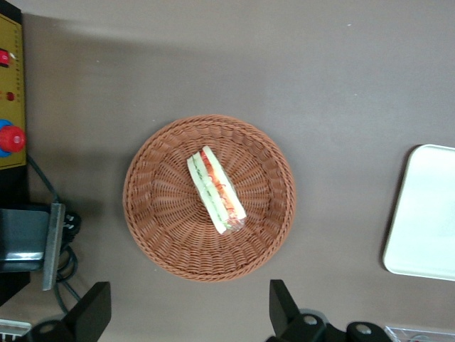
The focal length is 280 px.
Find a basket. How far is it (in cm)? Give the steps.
Pixel: (163, 227)
Edges: (123, 198), (295, 198)
Span in pixels = 295 − 123 = 172 px
Actual span ≈ 29.2 cm
Depth = focal length × actual span / span in pixels = 280 × 29.2 / 172 = 47.5 cm
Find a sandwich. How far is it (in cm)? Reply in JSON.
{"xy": [215, 189], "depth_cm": 42.0}
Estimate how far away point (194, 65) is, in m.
0.485
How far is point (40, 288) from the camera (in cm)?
54.7
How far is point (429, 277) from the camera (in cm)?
56.8
